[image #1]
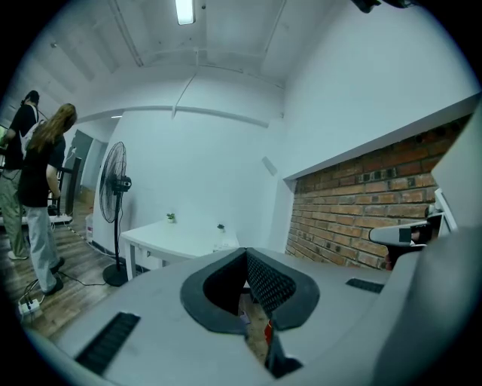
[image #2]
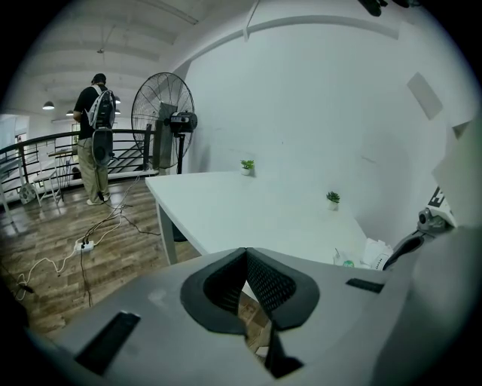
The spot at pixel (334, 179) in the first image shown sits 0.657 m from the camera.
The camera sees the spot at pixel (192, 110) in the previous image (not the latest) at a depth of 1.171 m.
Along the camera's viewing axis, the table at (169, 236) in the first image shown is 0.679 m out.
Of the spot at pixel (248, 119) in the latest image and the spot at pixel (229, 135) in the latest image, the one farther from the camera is the spot at pixel (229, 135) in the latest image.
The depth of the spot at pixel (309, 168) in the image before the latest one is 0.763 m.
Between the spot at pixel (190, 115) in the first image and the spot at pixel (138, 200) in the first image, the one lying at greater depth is the spot at pixel (190, 115) in the first image.
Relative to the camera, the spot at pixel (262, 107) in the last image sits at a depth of 0.630 m.
